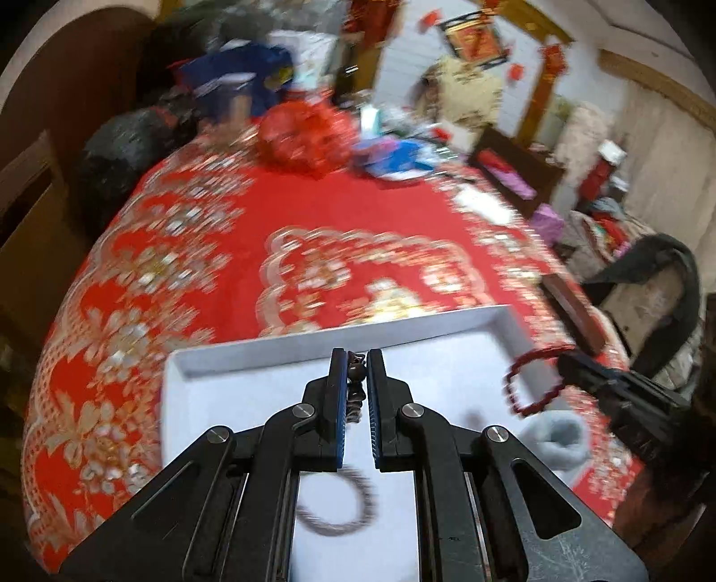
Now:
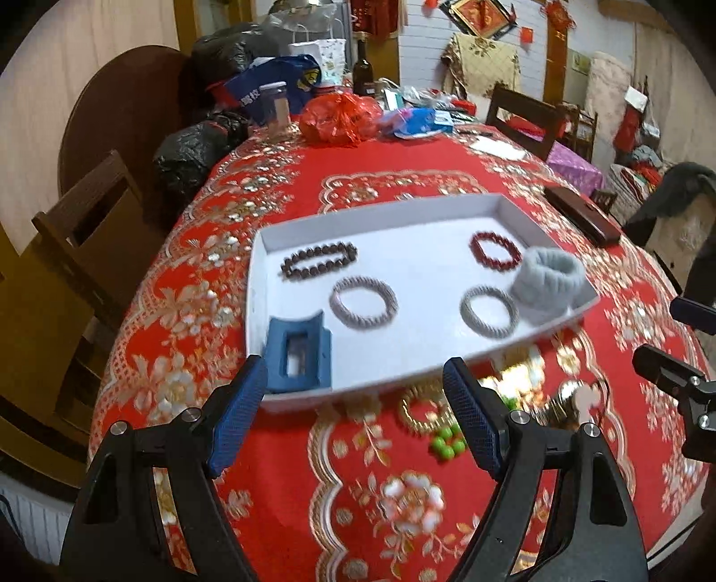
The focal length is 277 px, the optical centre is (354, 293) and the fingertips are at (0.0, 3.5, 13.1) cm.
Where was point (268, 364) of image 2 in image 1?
out of view
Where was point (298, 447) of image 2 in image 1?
out of view
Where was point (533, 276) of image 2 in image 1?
[543, 457]
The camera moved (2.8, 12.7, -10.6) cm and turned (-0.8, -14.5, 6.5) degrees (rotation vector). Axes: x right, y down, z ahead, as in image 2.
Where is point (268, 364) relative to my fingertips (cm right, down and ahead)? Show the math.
Match in image 1: out of view, so can't triangulate
Depth ≈ 19.4 cm
Right of the camera ≈ -6.4 cm
Down from the camera ≈ 5.2 cm
From the fingertips = (right, down, depth) - fingertips = (-6.4, 5.2, 19.4) - (0.0, 3.5, 13.1) = (-6.4, 1.7, 6.3) cm
Between the fingers? no
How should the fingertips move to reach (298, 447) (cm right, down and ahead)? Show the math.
Match in image 1: out of view, so can't triangulate
Depth ≈ 17.7 cm
Right of the camera ≈ -4.1 cm
Down from the camera ≈ 11.3 cm
From the fingertips = (right, down, depth) - fingertips = (-4.1, 11.3, 17.7) - (0.0, 3.5, 13.1) = (-4.1, 7.8, 4.6) cm
Between the fingers? no
